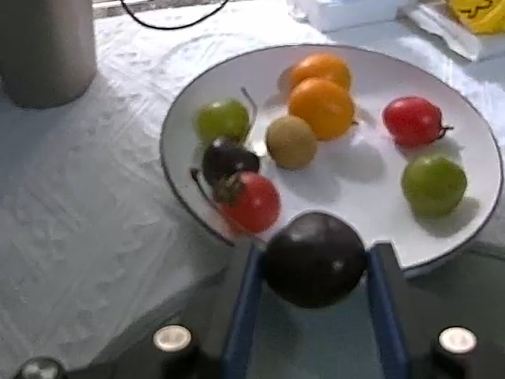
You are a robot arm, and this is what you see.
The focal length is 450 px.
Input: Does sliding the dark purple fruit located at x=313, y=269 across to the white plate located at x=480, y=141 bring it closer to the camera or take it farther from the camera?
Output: farther
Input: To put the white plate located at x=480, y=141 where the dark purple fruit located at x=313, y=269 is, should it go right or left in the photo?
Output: left
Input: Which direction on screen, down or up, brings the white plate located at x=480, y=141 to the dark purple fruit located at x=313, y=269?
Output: down
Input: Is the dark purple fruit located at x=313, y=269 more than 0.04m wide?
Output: No.
